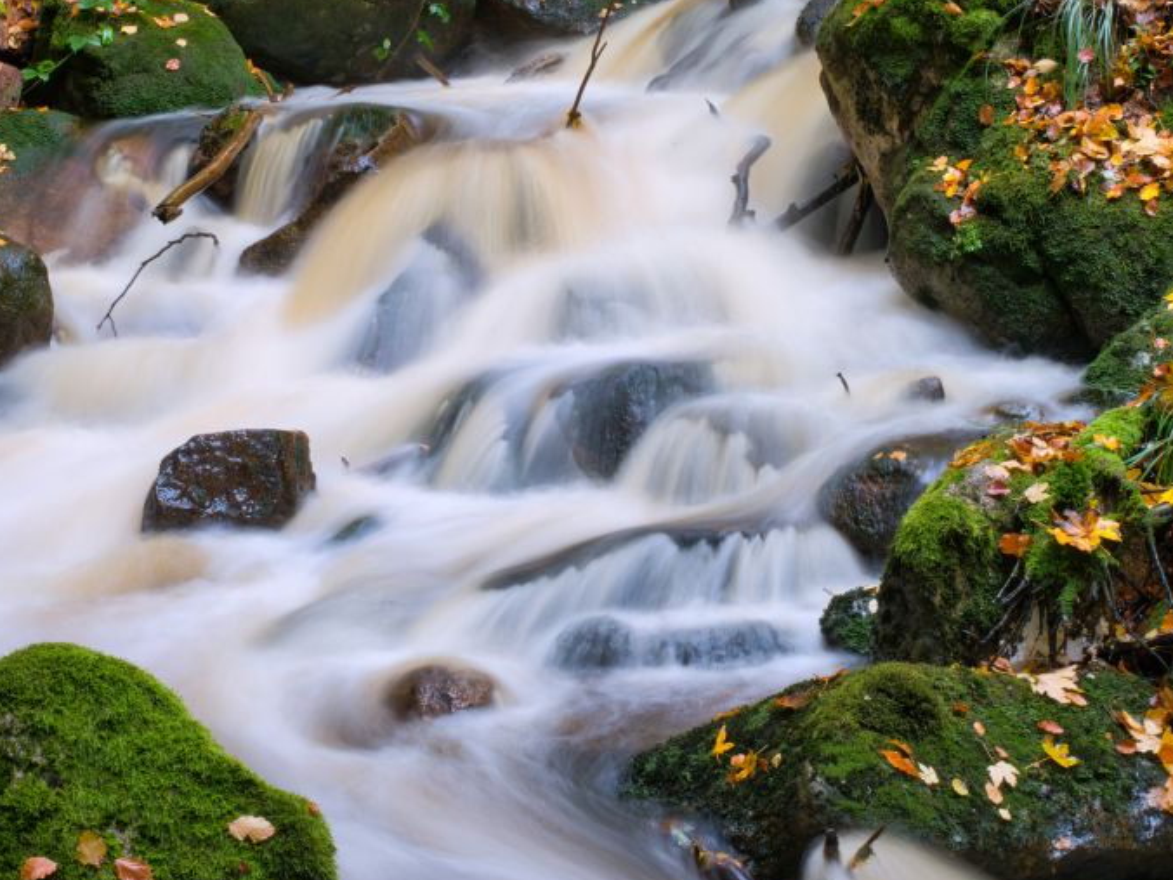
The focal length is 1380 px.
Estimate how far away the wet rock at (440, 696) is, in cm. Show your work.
Edges: (385, 704), (495, 681)
True size ≈ 37.1 cm
Apparent size = √((495 − 385)² + (704 − 681)²) = 112 px
Depth = focal length × true size / apparent size = 1380 × 37.1 / 112 = 457.1 cm
